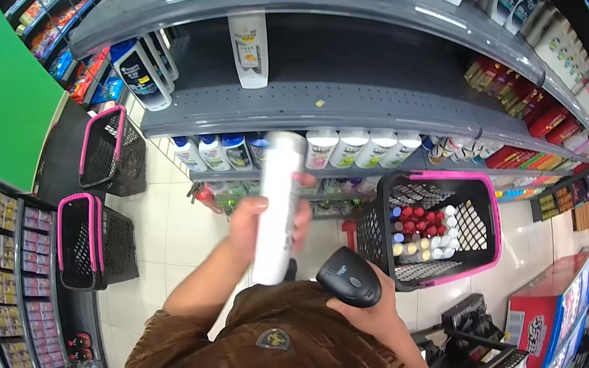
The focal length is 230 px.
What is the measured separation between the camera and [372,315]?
287mm

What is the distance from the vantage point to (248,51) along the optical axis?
36.6 centimetres

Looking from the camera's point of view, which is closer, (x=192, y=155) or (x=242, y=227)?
(x=242, y=227)

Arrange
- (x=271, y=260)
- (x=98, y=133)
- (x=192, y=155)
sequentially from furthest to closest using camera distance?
(x=98, y=133) → (x=192, y=155) → (x=271, y=260)

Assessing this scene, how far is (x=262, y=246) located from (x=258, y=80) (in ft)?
1.10

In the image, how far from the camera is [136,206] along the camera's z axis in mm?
1452

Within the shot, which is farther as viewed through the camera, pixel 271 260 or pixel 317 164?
pixel 317 164

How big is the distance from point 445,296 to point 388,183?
147.1cm

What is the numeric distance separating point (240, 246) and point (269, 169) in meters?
0.12

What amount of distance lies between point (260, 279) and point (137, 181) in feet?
5.12

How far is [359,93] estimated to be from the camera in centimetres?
48.5

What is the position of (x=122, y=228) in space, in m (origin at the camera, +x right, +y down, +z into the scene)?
(-1.133, 0.298, 1.194)

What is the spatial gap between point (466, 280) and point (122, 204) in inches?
112.04

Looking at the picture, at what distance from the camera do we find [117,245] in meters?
1.10

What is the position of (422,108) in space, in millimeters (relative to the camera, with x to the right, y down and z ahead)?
(326, -189, 497)

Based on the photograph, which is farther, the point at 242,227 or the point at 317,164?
the point at 317,164

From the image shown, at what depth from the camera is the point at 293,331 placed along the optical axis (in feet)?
0.89

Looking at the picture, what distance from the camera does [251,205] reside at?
291mm

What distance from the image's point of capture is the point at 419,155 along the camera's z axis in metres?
0.84

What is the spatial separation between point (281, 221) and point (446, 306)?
1.84 metres

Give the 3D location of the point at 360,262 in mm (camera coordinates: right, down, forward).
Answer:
(88, 103, 287)

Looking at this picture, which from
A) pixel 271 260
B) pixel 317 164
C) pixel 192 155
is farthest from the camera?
pixel 317 164

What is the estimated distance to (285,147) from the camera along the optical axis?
299mm
